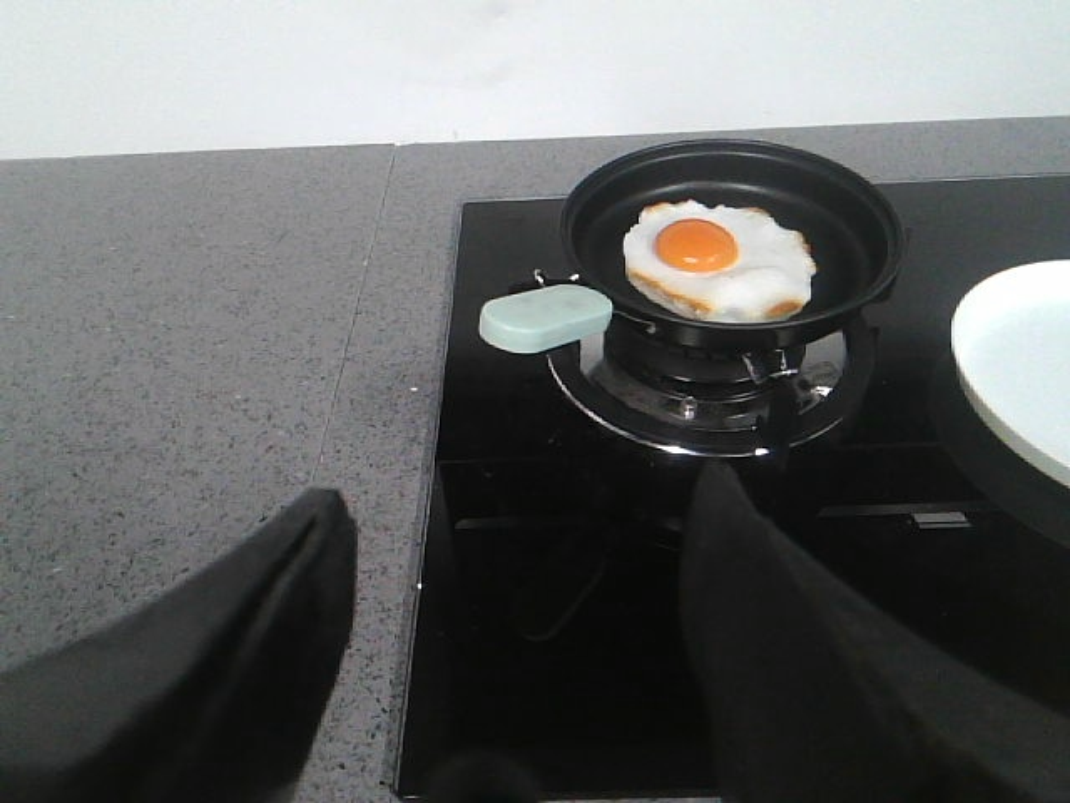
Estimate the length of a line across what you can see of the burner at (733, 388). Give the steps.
Real size ≈ 15.4 cm
Opposite edges: (565, 396), (866, 383)
Size in pixels = √((866 - 565)² + (396 - 383)²) = 301 px
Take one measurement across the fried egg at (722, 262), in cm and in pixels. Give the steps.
Real size ≈ 9.0 cm
Opposite edges: (625, 252), (812, 273)
Size in pixels = √((812 - 625)² + (273 - 252)²) = 188 px
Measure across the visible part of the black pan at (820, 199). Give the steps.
Real size ≈ 15.5 cm
Opposite edges: (564, 246), (901, 246)
Size in pixels = 901 - 564 = 337 px
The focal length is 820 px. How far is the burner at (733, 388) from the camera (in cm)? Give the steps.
Distance = focal length · real size / size in pixels = 820 · 15.4 / 301 = 42.0 cm
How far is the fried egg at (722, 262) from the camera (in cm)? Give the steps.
Distance = focal length · real size / size in pixels = 820 · 9.0 / 188 = 39.3 cm
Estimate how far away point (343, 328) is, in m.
0.49
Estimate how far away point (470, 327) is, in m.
0.48
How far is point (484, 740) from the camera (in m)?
0.31
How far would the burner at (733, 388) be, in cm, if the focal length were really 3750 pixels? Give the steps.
Distance = focal length · real size / size in pixels = 3750 · 15.4 / 301 = 191.9 cm
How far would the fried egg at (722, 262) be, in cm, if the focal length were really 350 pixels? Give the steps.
Distance = focal length · real size / size in pixels = 350 · 9.0 / 188 = 16.8 cm
